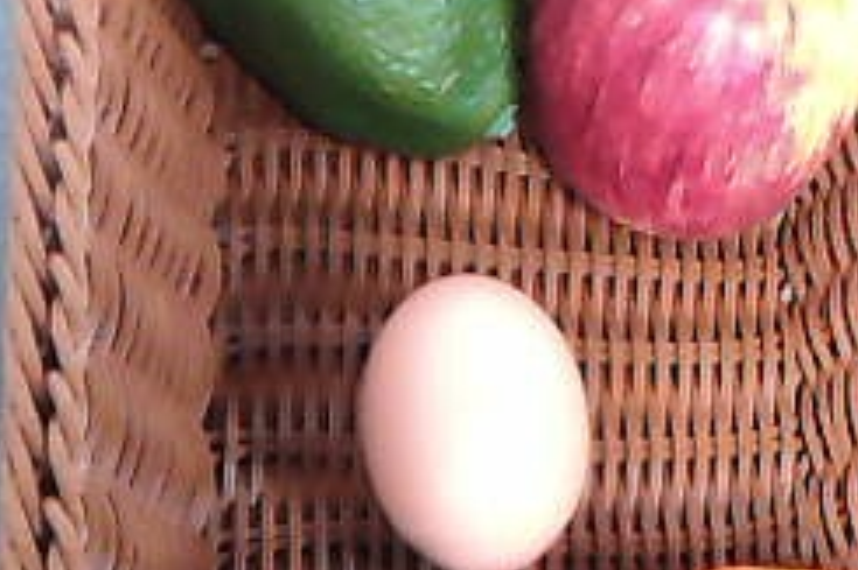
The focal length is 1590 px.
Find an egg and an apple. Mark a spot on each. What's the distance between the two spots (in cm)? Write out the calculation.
Egg: pixel (467, 400), depth ≈ 29.4 cm
Apple: pixel (709, 8), depth ≈ 29.9 cm
Gap across the image ≈ 8.7 cm
Depth gap = 29.9 - 29.4 = 0.5 cm
Distance = √(gap across the image² + depth gap²) = √(8.7² + 0.5²) = 8.7 cm
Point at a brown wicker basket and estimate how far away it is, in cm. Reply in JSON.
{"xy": [828, 389], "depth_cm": 35.5}
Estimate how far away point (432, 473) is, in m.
0.29
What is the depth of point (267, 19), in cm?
31.4
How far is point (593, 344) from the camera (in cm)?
35.0
